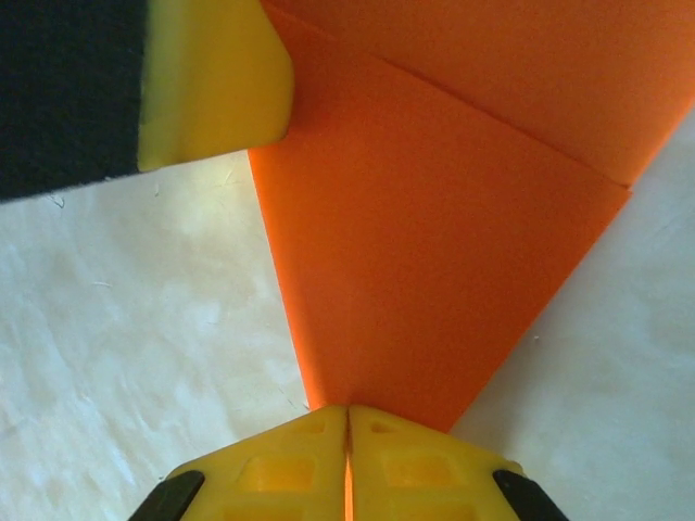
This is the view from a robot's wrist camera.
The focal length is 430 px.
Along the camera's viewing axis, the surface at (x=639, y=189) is 6.4 cm out.
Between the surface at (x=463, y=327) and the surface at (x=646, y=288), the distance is 2.9 cm.
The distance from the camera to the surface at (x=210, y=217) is 10.6 cm.
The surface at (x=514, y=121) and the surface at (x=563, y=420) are 5.2 cm apart.
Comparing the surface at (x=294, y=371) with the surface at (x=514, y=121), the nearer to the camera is the surface at (x=514, y=121).
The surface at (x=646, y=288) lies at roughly 6.5 cm from the camera.
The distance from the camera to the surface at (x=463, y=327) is 7.8 cm.
